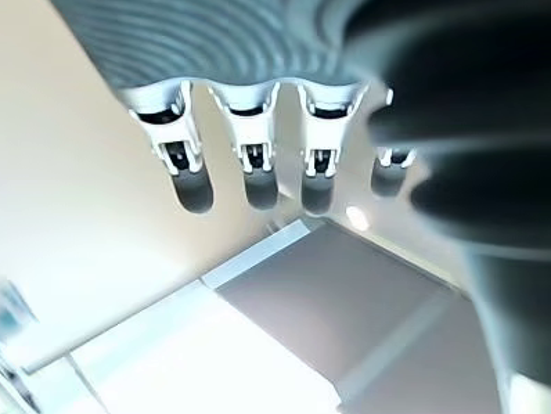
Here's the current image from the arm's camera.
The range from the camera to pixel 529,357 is 0.08 meters.
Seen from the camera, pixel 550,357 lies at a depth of 0.07 meters.
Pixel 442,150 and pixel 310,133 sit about 0.08 meters from each other.
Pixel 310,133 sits 0.15 meters from the camera.
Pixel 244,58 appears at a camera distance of 0.09 meters.
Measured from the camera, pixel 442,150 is 0.07 meters away.
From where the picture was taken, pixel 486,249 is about 0.07 meters away.
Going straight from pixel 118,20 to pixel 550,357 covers 0.10 meters.
